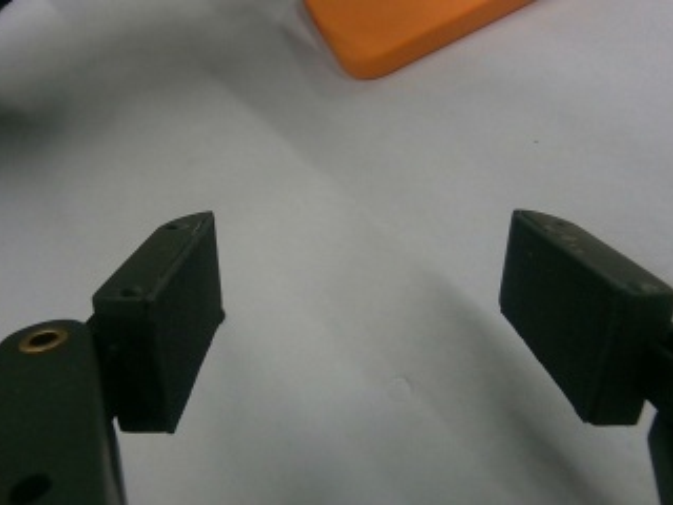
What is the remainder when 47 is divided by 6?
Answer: The remainder when 47 is divided by 6 is 5.
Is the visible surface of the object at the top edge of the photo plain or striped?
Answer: Plain
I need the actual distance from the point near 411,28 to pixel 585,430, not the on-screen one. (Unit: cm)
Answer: about 14.3cm
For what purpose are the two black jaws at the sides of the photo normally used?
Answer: Gripping and holding objects
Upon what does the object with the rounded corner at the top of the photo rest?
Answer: The orange object rests on a pale, whitish surface.
